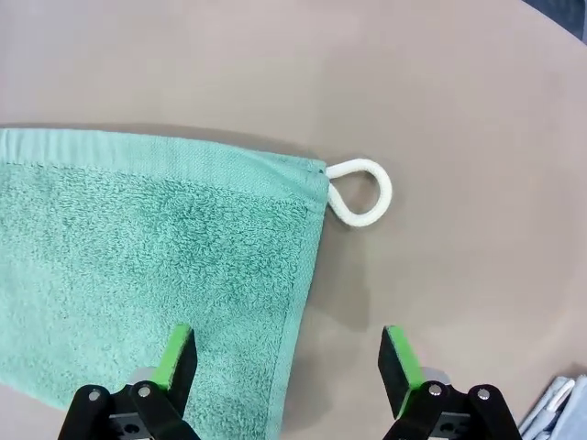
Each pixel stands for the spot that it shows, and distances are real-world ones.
- Distance from point (376,218) to point (366,209)?
- 0.6 centimeters
- Range to point (138,114)?
A) 12.8 centimeters B) 7.3 centimeters
- A)
- What is the depth value of point (255,83)?
A) 4.5 centimeters B) 9.0 centimeters C) 12.7 centimeters D) 6.4 centimeters
- C)
- What's the range from the camera to point (376,218)?
A) 8.5 centimeters B) 14.0 centimeters
- B)
- What distance is there between point (138,114) and point (255,83)?
A) 5.3 centimeters B) 2.6 centimeters C) 0.6 centimeters D) 1.3 centimeters
- A)
- Quick check: how far is point (370,406) from point (67,303)?
A) 18.1 centimeters B) 8.7 centimeters
- A)
